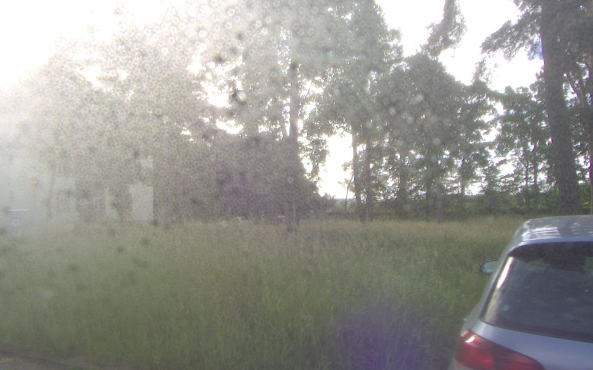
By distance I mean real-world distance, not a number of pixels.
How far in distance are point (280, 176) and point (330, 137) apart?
4.48 m

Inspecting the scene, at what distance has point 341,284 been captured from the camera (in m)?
4.31

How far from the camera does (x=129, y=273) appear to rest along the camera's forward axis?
16.8 feet

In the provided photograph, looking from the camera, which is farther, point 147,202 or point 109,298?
point 147,202

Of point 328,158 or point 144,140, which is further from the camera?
point 144,140

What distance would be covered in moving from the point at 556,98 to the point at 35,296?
11.0 meters

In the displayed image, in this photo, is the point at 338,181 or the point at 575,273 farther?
the point at 338,181

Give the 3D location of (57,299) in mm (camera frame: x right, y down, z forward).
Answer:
(-2749, 1263, 5563)

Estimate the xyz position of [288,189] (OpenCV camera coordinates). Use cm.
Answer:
(-34, 20, 2095)

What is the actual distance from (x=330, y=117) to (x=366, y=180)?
92.8 feet

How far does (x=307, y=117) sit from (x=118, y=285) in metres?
19.1

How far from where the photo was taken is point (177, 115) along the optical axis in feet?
69.2

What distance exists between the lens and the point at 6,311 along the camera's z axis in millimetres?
5740

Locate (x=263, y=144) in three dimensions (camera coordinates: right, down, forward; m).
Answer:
(-1.37, -1.62, 20.75)

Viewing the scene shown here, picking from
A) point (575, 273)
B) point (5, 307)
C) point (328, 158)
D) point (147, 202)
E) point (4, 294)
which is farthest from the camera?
point (147, 202)

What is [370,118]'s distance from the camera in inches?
819

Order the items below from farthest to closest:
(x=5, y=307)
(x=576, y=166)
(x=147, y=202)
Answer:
(x=147, y=202) → (x=576, y=166) → (x=5, y=307)

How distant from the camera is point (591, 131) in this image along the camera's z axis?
33.8 feet

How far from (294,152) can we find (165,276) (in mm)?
15896

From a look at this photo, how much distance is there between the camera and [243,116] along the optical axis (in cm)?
2305

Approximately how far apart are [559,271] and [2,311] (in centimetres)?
596

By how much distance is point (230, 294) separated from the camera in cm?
495

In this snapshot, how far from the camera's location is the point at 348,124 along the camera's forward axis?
20.0 metres
